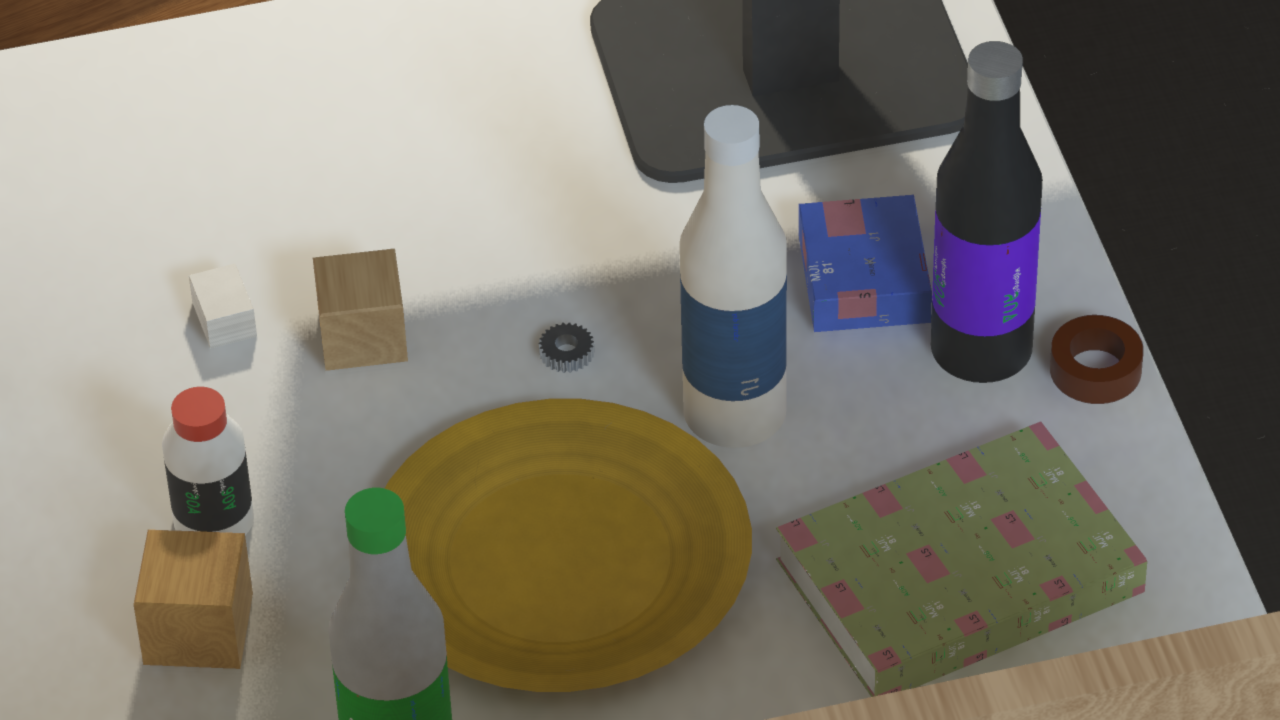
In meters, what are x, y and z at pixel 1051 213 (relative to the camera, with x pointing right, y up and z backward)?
(0.249, 0.089, -2.725)

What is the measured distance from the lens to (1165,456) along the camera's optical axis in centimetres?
259.0

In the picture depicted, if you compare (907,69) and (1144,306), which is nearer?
(907,69)

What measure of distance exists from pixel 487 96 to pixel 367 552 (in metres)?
0.596

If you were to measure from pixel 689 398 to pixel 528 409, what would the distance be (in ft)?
0.307

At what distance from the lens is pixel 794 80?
2784 millimetres

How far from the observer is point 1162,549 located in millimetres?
2543

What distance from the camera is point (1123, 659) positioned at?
1789 millimetres

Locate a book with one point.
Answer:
(960,561)

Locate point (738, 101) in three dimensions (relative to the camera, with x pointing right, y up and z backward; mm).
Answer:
(61, 160, -2783)

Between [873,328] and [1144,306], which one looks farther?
[1144,306]

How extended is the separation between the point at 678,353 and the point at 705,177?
201 mm

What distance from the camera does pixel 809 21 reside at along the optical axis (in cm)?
275.1

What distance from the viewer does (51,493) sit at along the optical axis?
101.99 inches

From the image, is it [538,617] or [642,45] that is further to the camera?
[642,45]

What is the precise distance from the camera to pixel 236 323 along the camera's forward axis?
8.716ft

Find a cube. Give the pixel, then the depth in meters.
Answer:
(360, 309), 2.617 meters

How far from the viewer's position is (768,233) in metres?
2.499

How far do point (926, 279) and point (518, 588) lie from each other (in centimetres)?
31.9
